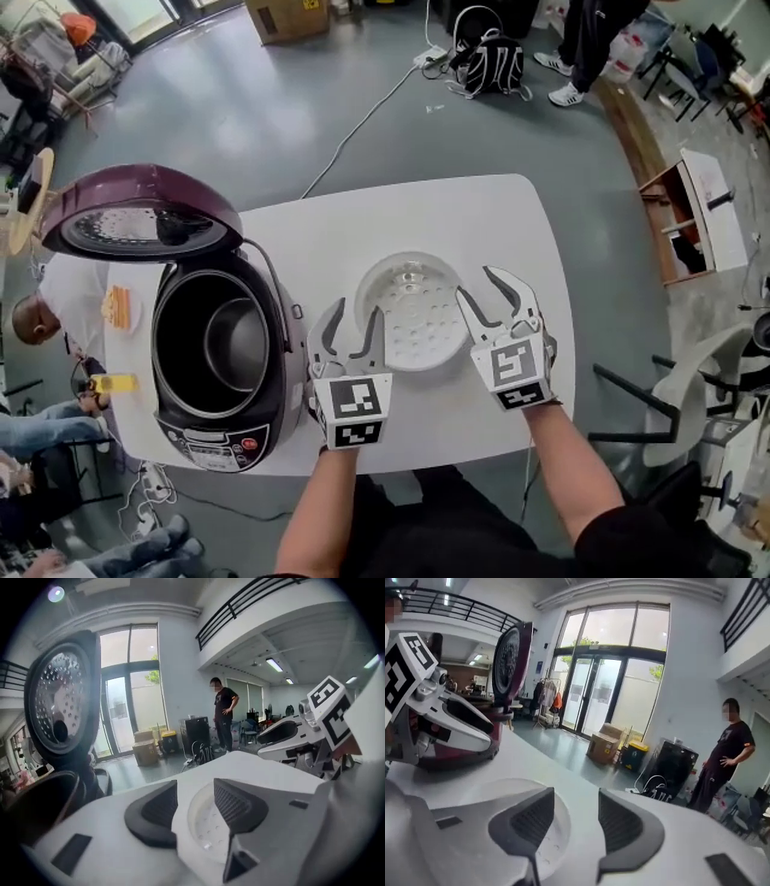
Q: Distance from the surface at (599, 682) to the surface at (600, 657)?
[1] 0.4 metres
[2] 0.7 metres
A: 2
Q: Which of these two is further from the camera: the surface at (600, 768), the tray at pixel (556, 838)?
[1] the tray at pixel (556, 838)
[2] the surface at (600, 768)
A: 2
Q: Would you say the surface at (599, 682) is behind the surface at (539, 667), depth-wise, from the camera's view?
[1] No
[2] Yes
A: 1
